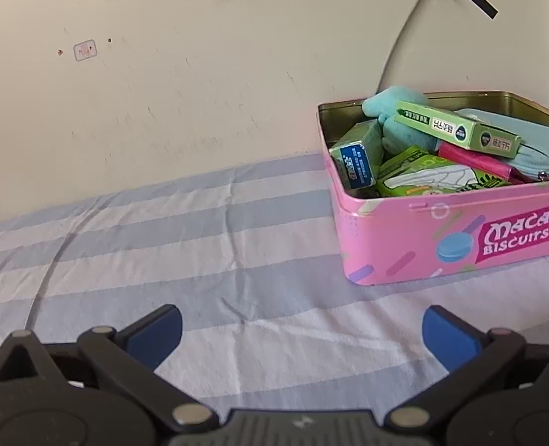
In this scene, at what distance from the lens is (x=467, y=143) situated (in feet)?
0.964

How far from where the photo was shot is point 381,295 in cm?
25.7

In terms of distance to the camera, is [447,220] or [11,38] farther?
[11,38]

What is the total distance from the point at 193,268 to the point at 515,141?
339 mm

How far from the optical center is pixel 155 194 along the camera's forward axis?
1.596ft

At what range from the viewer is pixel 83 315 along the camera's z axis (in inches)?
11.44

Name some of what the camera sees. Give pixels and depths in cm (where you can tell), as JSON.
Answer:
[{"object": "teal soft toy", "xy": [388, 101]}, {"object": "teal pouch", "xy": [542, 150], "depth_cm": 29.7}, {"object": "long green box", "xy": [458, 129], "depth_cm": 30.3}, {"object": "beige wall", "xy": [161, 52], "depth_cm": 43.6}, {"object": "striped bed sheet", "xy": [161, 240], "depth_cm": 37.6}, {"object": "pink biscuit tin", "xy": [482, 240], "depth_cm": 24.1}]

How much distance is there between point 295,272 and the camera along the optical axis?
0.297m

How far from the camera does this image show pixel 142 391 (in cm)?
6.7

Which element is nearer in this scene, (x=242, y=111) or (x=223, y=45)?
(x=223, y=45)

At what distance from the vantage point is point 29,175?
498 millimetres

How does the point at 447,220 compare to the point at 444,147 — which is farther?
the point at 444,147

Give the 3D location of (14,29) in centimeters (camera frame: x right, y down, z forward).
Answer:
(-38.1, -27.5, 37.8)

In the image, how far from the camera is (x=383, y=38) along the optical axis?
45.2 centimetres

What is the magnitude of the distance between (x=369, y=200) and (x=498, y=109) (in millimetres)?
396

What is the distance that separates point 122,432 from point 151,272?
291 mm

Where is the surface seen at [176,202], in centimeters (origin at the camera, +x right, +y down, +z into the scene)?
(-12.3, -2.5, 45.0)

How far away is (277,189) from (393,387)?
0.930 ft
